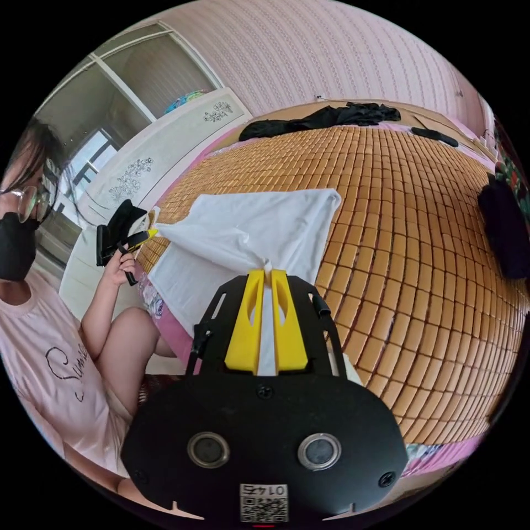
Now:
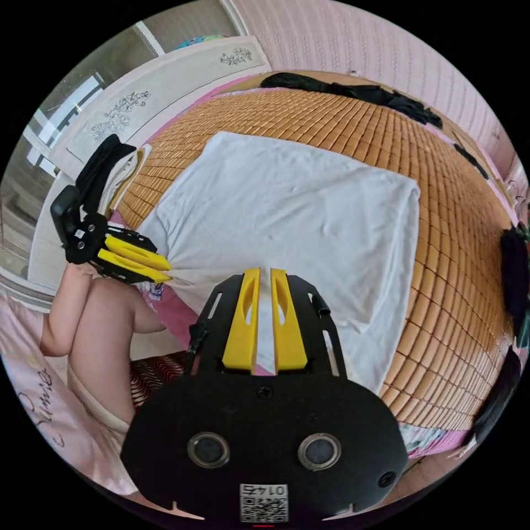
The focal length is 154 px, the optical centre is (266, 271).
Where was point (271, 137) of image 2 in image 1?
[234, 193]
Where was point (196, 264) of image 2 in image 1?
[180, 292]
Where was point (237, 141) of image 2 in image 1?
[210, 201]
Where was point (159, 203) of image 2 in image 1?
[163, 255]
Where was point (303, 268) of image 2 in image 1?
hidden
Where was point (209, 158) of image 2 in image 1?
[192, 220]
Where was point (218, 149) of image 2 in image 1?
[197, 212]
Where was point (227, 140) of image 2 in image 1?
[204, 201]
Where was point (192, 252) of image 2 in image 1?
[179, 285]
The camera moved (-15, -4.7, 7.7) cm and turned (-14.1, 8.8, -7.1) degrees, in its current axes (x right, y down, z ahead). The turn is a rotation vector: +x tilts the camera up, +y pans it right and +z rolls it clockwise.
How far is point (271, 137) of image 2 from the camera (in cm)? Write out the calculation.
In image 1: (234, 193)
Lens distortion: too large to triangulate
Depth ≈ 28.6 cm
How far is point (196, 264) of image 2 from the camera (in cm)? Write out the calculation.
In image 1: (180, 292)
Lens distortion: too large to triangulate
Depth ≈ 22.7 cm
